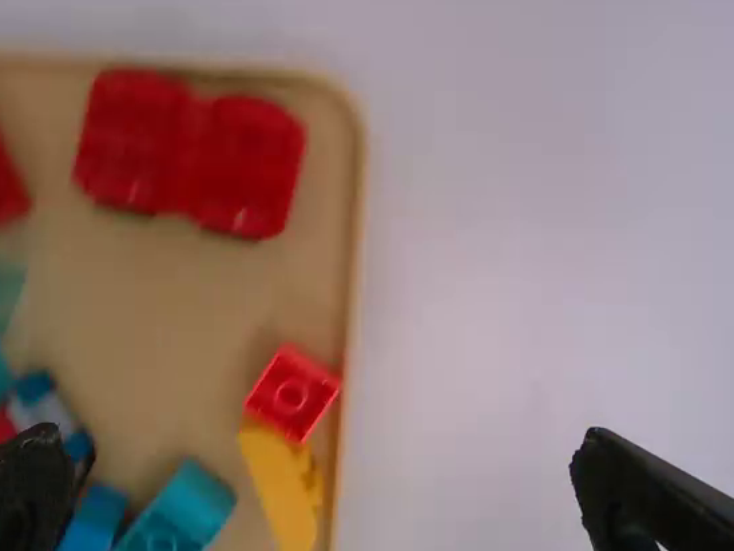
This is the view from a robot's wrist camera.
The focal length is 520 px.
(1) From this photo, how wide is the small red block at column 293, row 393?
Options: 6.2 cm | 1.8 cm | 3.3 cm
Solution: 3.3 cm
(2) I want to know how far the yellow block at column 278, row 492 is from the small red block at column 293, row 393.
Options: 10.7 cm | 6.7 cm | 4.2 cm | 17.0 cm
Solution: 4.2 cm
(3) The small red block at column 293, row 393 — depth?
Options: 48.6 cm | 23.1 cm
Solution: 23.1 cm
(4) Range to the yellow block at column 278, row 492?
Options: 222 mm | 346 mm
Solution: 222 mm
